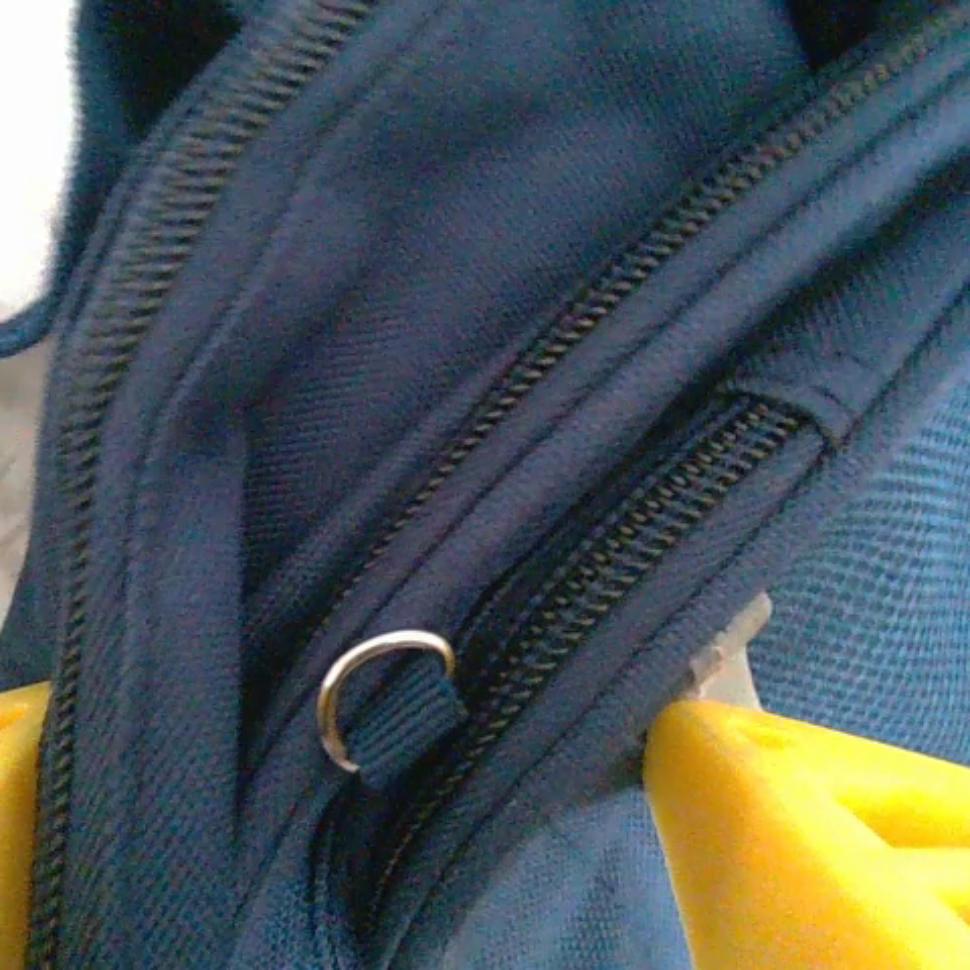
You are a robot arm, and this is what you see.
> To find the zipper seen at (184, 182) in a copy of this photo rotated 180 degrees, should you look on the left or right?
A: right
B: left
A
> Would a gripper entering from the right border of the photo reach the zipper seen at (184, 182) sooner than one entering from the left border?
A: no
B: yes
A
